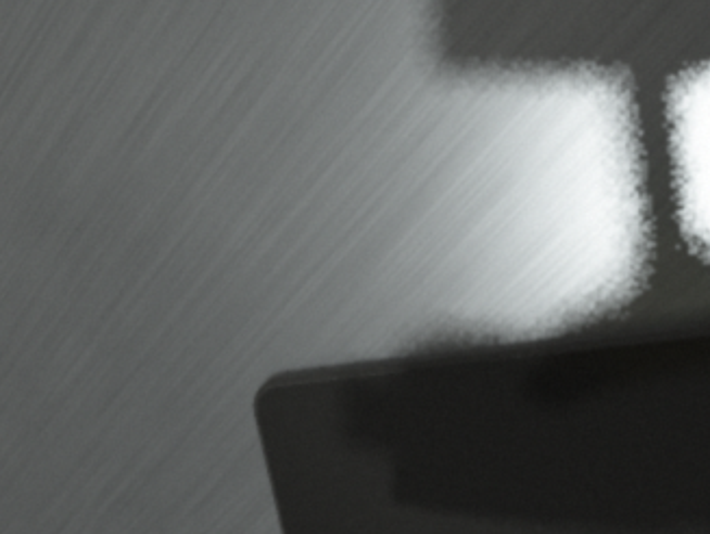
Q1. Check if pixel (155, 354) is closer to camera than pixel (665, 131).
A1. no

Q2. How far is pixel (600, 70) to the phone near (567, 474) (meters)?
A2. 0.097 m

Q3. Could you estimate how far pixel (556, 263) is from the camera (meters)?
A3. 0.222 m

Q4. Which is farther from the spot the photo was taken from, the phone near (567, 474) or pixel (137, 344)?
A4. pixel (137, 344)

